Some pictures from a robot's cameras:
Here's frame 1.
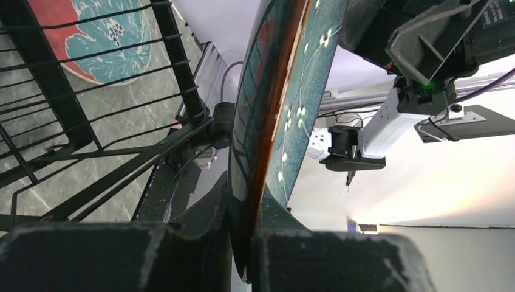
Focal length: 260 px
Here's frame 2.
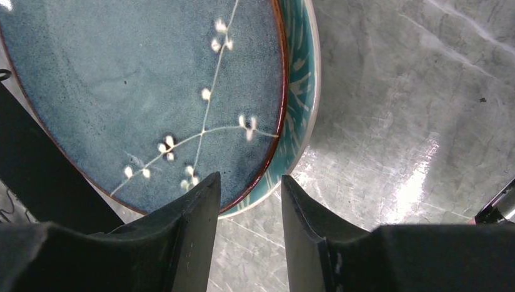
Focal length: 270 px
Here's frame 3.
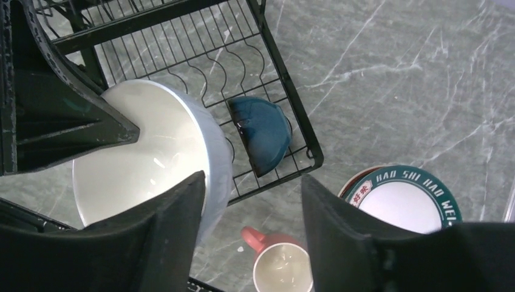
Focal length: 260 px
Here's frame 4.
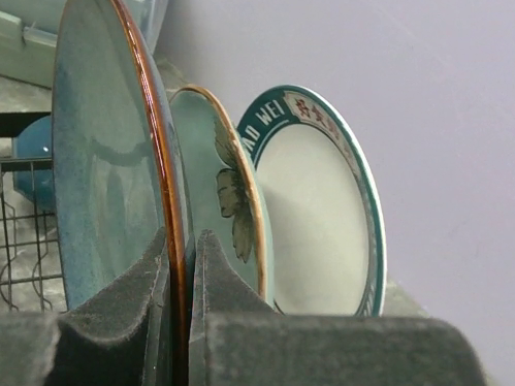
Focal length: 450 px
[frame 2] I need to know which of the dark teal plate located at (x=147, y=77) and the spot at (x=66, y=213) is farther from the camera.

The spot at (x=66, y=213).

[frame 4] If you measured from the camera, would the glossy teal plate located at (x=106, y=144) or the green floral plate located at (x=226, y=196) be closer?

The glossy teal plate.

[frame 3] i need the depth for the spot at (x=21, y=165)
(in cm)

Around 14.7 cm.

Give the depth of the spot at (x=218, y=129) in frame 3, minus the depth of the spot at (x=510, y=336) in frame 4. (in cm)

-47.1 cm.

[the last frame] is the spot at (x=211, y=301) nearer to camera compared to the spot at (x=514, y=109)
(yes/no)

Yes.

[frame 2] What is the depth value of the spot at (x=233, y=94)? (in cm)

Around 15.0 cm.

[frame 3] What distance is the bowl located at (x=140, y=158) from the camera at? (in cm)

Around 20.9 cm.

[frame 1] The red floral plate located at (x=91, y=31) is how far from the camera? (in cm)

Around 40.1 cm.

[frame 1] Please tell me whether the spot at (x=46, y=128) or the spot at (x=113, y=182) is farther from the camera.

The spot at (x=46, y=128).

